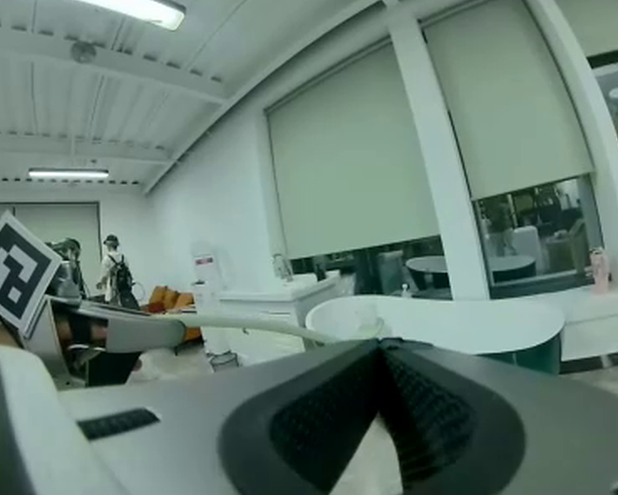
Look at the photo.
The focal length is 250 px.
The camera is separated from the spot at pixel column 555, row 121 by 35 in.
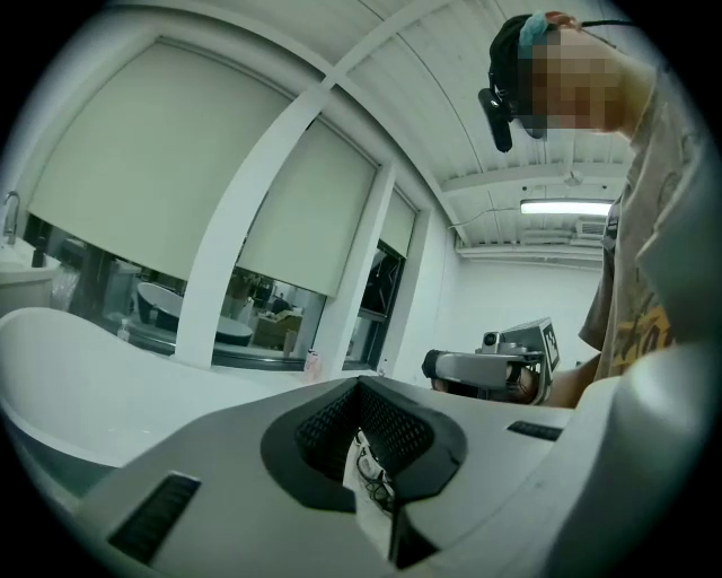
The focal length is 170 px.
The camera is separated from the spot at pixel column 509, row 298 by 92 in.
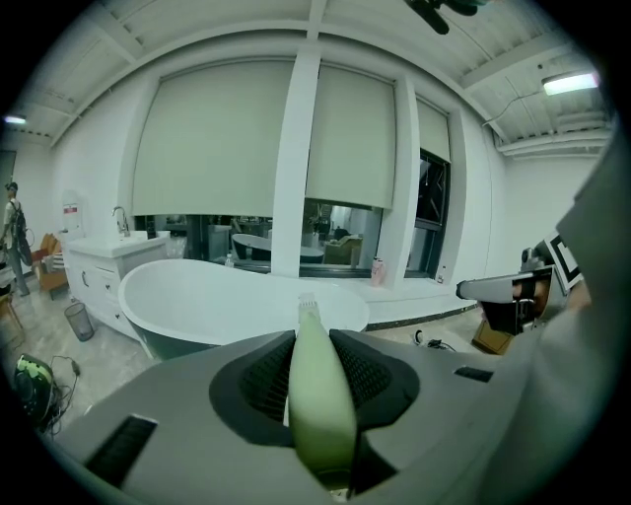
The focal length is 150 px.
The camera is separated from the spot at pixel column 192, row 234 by 43 in.
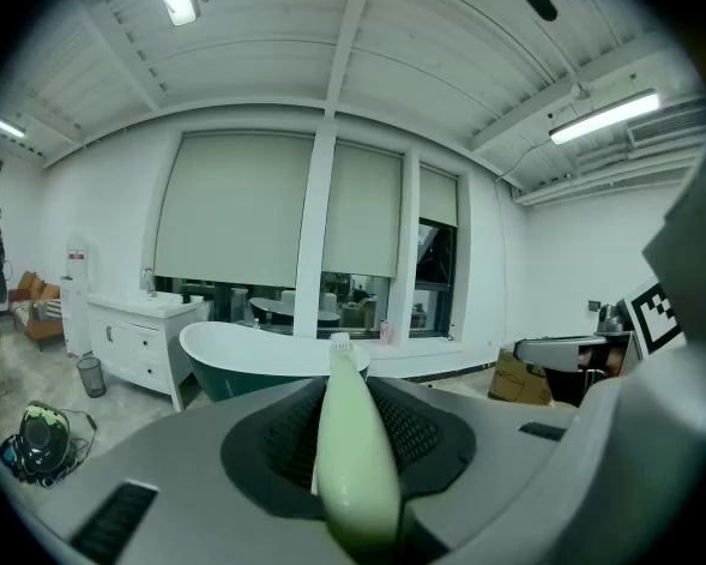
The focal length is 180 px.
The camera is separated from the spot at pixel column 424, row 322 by 90 in.
